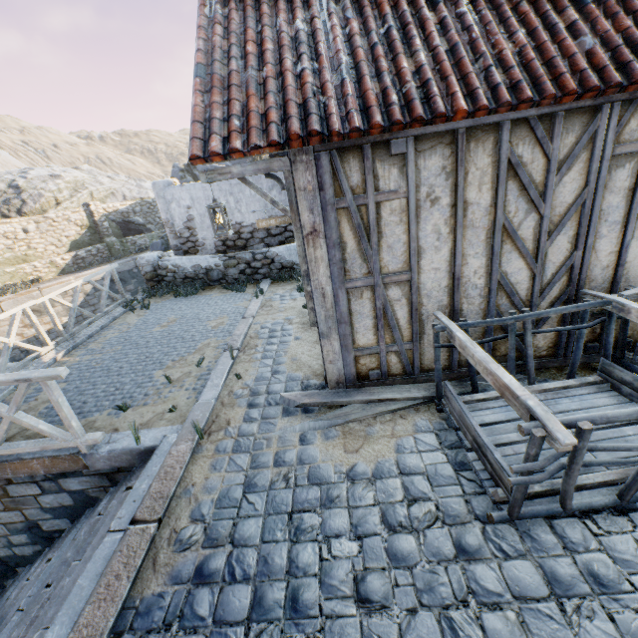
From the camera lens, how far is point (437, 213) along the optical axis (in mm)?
3320

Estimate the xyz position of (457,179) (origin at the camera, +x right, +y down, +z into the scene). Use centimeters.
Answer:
(137, -138, 316)

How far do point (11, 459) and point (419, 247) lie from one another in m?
5.56

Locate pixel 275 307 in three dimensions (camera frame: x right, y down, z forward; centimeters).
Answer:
(-102, -27, 752)

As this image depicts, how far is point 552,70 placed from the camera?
287 centimetres

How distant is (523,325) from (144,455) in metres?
4.65

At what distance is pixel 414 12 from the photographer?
11.2 ft

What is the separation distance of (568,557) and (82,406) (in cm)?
599

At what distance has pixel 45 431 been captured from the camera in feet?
12.4

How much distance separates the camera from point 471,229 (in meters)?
3.39

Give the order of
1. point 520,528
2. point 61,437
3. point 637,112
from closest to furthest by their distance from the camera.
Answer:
point 520,528, point 637,112, point 61,437

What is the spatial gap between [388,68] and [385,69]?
110mm

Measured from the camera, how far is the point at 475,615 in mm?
2006

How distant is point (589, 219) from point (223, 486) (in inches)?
183

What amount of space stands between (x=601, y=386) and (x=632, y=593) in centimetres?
211

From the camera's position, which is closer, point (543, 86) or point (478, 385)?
point (543, 86)

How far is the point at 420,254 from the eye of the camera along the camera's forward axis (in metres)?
3.49

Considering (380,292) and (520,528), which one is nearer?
(520,528)

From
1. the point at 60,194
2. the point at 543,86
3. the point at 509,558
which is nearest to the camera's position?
the point at 509,558

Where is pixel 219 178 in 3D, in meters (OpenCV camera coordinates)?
(-1.59, -2.24, 5.10)

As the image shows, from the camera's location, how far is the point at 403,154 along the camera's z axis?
3055mm

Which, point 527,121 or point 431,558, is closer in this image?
point 431,558

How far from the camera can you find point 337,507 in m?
2.79
